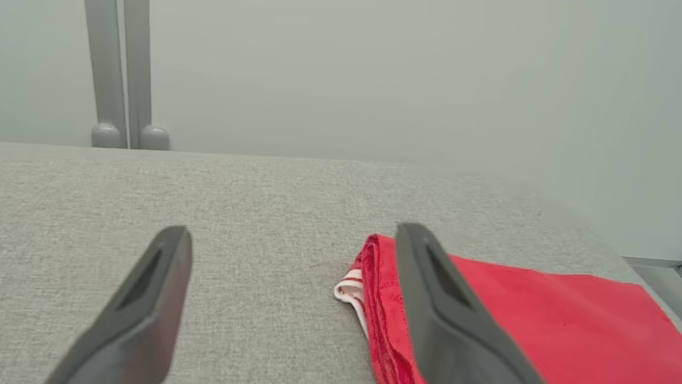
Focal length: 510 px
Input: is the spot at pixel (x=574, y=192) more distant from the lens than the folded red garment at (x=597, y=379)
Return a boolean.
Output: True
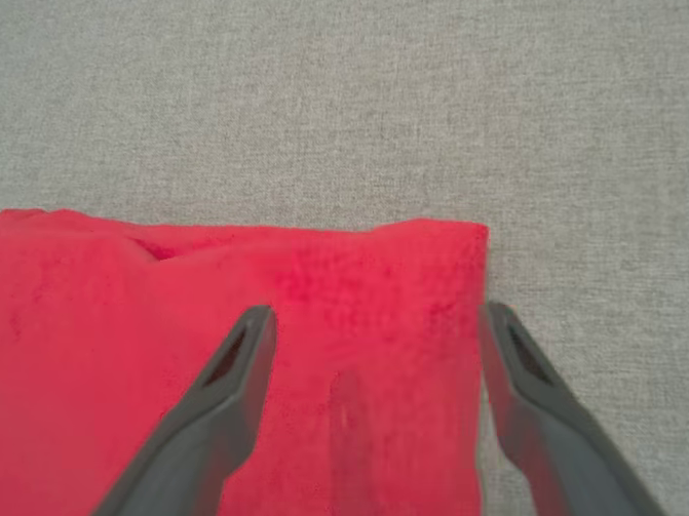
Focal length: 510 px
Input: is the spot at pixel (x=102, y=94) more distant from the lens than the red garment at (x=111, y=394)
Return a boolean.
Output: True
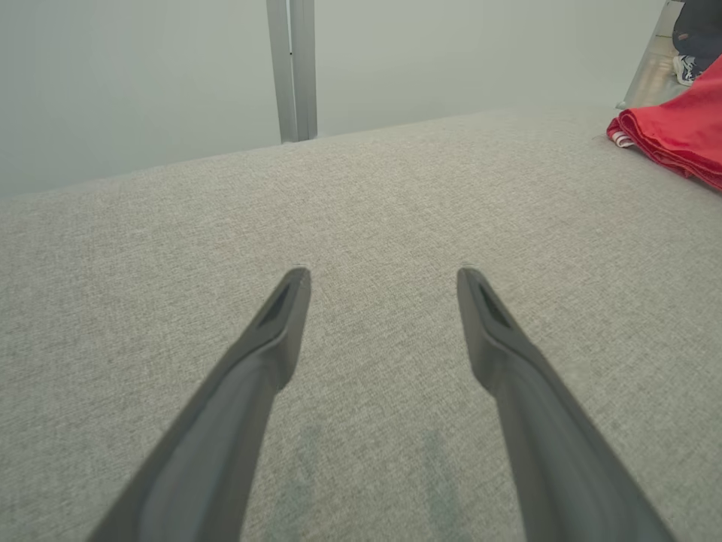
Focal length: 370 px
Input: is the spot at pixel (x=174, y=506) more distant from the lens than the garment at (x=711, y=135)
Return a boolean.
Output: False
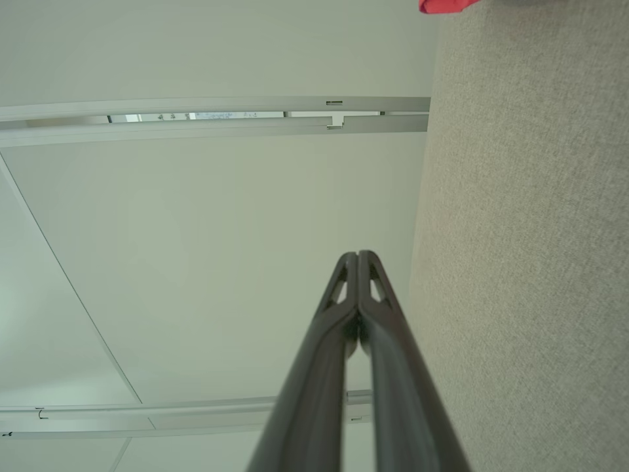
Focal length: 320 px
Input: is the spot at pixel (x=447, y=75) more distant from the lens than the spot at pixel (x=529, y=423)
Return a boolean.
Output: True
